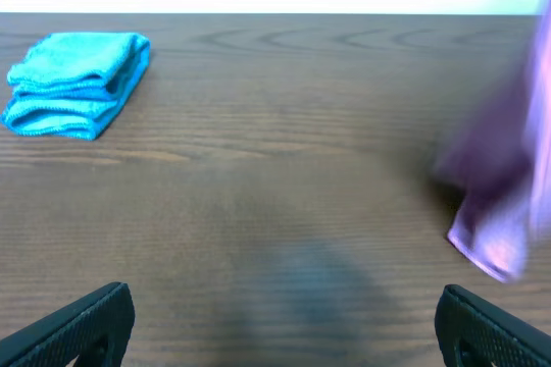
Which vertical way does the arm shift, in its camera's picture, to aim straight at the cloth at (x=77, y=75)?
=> Up
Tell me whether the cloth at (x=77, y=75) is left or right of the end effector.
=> Left
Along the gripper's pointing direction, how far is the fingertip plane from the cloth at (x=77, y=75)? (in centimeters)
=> 25.2 cm
